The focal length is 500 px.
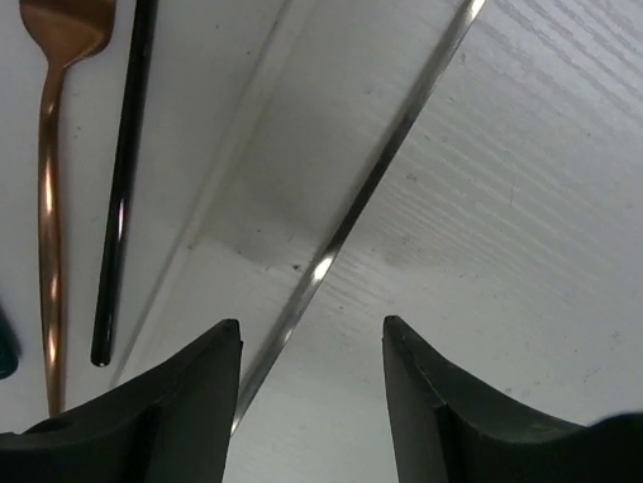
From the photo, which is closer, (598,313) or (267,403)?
(598,313)

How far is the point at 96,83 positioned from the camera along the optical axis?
152 millimetres

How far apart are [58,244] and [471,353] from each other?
152 millimetres

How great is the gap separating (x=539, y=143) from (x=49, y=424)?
14.2 centimetres

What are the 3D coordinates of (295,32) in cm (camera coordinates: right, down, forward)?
(-0.7, -5.8, 14.1)

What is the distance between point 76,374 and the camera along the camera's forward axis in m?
0.203

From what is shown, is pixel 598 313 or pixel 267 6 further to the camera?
pixel 598 313

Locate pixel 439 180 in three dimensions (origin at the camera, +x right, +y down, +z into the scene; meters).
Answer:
(0.037, -0.019, 0.156)

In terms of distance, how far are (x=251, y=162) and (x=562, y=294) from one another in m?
0.114

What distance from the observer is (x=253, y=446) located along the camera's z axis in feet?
0.699

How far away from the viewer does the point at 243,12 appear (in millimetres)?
140

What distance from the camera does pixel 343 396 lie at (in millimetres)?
197

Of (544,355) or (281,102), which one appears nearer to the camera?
(281,102)

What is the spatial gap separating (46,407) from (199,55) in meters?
0.165

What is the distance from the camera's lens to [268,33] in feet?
0.466

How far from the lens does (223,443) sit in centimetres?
12.0

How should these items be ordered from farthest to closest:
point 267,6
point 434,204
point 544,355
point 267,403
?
point 267,403 → point 544,355 → point 434,204 → point 267,6

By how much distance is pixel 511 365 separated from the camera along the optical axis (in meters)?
0.184

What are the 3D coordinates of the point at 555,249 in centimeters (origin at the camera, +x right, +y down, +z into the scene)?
(7.7, 0.2, 16.3)

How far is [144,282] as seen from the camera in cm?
18.1

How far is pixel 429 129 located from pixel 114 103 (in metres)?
0.096

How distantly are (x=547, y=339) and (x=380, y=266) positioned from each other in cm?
6.7

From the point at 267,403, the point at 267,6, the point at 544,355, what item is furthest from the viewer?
the point at 267,403
